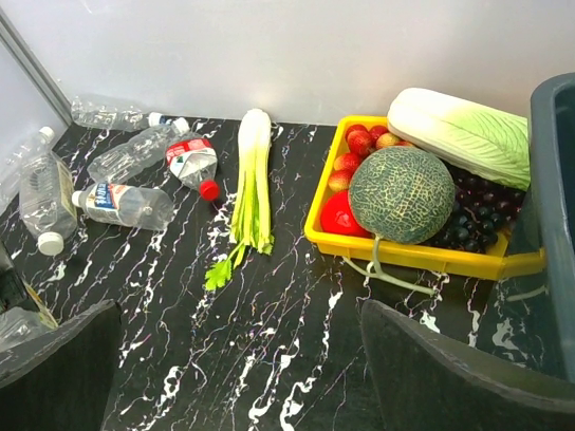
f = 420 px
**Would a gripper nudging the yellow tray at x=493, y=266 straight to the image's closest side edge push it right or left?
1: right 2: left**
1

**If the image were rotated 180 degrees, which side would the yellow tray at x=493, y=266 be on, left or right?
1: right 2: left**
2

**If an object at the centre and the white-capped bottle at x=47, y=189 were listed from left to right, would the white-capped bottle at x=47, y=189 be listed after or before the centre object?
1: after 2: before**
2

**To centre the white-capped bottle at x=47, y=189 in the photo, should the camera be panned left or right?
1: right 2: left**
2

